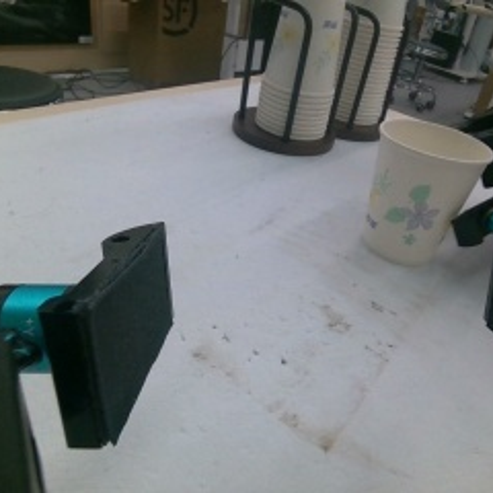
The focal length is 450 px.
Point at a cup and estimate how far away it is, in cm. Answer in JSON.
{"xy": [432, 159], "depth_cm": 25.4}
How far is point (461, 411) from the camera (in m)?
0.20
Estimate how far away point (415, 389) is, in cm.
21.1
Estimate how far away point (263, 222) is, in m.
0.32
